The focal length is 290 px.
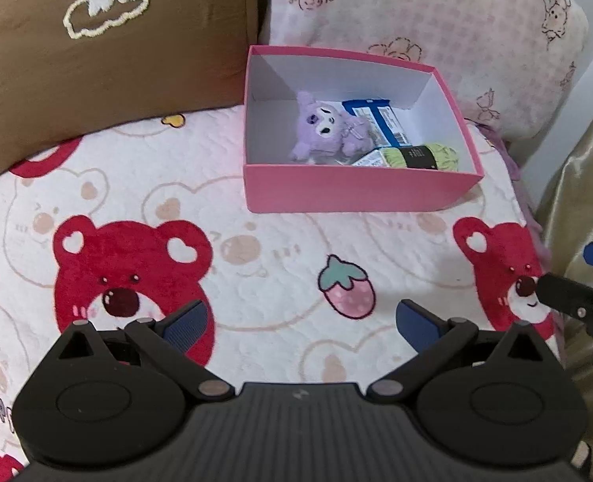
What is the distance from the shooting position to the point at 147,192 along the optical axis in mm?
358

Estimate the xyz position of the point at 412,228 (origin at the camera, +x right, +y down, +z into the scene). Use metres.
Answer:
(0.159, -0.017, 0.384)

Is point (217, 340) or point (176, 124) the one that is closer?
point (217, 340)

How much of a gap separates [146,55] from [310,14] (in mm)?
224

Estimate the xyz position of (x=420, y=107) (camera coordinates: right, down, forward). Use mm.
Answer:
(207, -222, 426)

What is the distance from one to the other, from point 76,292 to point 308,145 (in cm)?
35.0

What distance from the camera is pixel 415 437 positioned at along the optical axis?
44 mm

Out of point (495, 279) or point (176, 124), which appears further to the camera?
point (176, 124)

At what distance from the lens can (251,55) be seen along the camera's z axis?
0.33 metres

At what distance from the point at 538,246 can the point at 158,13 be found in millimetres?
678

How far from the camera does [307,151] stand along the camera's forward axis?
0.34m

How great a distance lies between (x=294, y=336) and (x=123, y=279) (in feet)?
0.71

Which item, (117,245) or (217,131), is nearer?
(117,245)

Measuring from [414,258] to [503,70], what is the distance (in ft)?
1.24

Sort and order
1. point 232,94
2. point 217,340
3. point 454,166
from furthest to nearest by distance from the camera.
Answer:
point 232,94, point 454,166, point 217,340

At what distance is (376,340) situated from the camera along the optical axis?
0.32 metres

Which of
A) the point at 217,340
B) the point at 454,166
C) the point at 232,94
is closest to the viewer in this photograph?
the point at 217,340

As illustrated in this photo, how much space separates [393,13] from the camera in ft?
1.00

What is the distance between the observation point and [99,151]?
0.37m

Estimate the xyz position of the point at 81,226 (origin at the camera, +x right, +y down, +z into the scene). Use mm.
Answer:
(-298, -19, 331)

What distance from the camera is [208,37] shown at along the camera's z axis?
0.30 m

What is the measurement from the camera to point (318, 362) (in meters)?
0.31

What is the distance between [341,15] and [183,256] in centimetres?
37.6
